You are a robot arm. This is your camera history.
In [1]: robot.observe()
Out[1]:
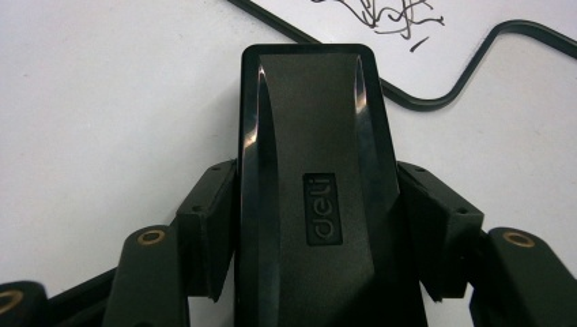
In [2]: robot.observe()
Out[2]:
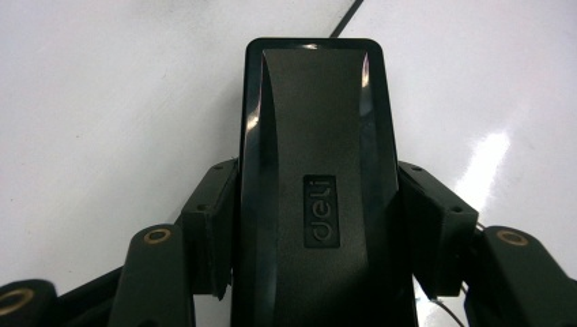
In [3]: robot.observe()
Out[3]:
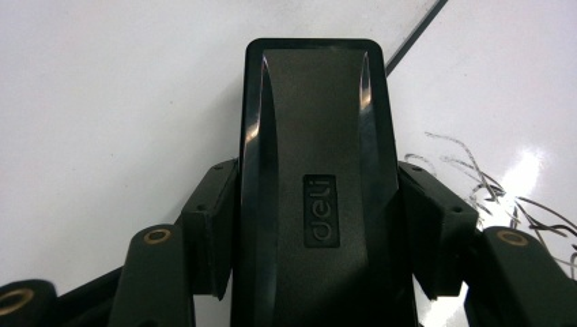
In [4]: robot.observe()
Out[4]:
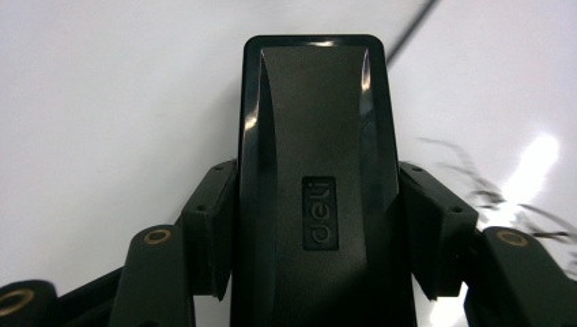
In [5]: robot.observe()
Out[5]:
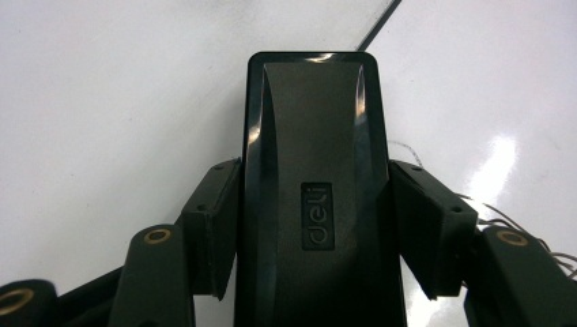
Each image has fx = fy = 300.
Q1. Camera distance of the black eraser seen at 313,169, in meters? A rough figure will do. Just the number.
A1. 0.08

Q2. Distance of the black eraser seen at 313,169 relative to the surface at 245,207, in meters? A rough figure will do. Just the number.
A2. 0.02

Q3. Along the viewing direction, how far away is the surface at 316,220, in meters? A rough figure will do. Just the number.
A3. 0.08

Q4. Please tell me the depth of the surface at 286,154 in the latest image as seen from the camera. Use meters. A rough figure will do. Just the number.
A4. 0.09

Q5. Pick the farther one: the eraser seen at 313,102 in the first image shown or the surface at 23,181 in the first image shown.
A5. surface at 23,181 in the first image shown

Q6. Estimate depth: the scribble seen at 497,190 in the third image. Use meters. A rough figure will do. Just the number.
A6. 0.12

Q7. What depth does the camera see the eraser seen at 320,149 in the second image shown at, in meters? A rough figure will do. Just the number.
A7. 0.08

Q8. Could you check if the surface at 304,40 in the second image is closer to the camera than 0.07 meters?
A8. No

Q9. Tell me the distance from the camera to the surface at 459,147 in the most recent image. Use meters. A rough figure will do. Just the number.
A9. 0.13

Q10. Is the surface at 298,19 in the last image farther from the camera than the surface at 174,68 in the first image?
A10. Yes

